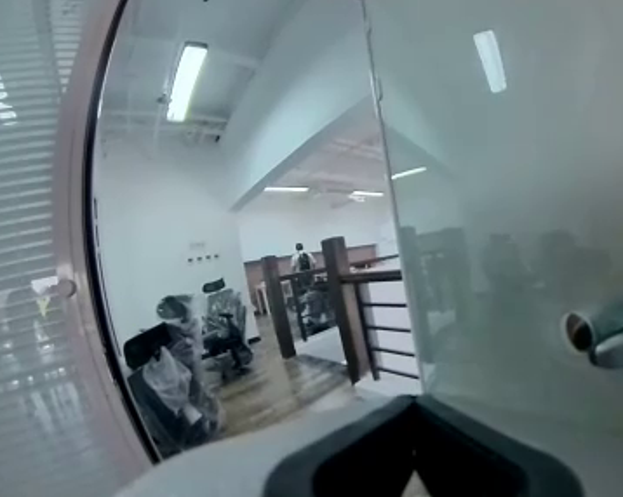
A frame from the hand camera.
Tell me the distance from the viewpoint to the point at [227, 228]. It's roughly 391 cm from the lens.
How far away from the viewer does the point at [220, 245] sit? 382 cm, roughly.
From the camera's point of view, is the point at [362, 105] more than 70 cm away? Yes.
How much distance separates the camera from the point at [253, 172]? It's 304 cm away.
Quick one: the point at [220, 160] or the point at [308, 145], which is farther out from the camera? The point at [220, 160] is the more distant one.
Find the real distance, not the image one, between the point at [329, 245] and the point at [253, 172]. Looks like 157 cm.
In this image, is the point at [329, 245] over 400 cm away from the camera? No.
